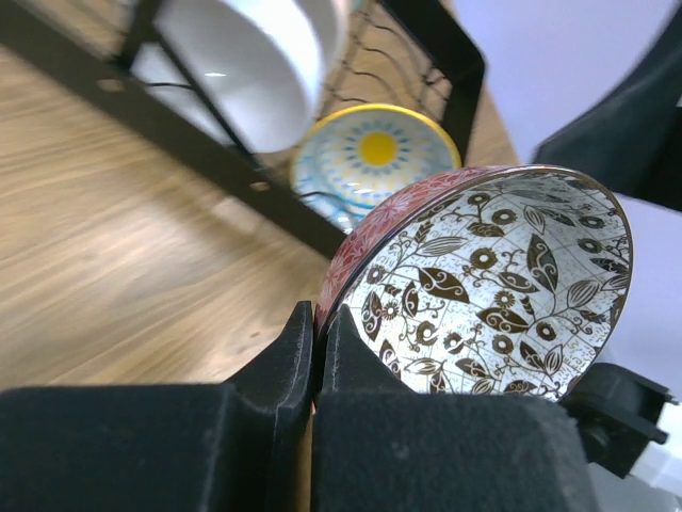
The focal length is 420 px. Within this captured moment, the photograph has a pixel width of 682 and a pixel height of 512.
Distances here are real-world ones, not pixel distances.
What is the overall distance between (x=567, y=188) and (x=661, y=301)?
0.599 meters

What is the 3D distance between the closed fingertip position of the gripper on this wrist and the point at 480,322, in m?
0.075

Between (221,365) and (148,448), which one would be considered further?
(221,365)

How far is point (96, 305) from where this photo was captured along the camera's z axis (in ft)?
0.816

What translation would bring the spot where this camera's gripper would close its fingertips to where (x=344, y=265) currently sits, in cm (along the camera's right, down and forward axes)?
(0.7, -1.8, -3.0)

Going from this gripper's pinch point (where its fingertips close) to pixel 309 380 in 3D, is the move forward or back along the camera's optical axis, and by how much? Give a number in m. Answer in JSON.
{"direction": "back", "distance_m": 0.065}

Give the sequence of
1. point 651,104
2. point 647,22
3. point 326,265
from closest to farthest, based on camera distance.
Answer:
1. point 651,104
2. point 326,265
3. point 647,22

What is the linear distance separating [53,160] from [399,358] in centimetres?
23.2

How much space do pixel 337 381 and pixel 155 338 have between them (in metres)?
0.222

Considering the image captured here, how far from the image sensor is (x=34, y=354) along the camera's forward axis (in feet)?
0.745

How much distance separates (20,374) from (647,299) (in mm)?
725

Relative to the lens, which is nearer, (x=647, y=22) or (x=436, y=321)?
(x=436, y=321)

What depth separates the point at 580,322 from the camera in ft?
0.533

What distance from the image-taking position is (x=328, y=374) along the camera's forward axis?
0.277 feet

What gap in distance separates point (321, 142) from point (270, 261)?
99 millimetres

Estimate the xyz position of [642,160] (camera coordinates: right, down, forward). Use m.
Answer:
(0.153, -0.052, 0.212)

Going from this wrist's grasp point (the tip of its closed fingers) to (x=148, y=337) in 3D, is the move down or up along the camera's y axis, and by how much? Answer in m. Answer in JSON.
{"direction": "down", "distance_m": 0.030}

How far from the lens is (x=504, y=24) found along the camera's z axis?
0.547 metres

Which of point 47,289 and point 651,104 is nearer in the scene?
point 651,104

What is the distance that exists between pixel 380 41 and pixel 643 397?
1.378 feet

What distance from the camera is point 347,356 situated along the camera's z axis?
0.095 metres

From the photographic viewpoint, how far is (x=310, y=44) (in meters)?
0.228

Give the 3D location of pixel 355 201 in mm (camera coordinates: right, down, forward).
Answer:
(10, -51, 353)

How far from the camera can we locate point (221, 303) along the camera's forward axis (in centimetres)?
29.6

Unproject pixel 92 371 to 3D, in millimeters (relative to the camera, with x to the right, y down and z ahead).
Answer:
(-148, 65, 242)

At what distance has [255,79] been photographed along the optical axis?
231mm

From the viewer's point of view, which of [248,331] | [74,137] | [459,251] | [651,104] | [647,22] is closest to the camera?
[459,251]
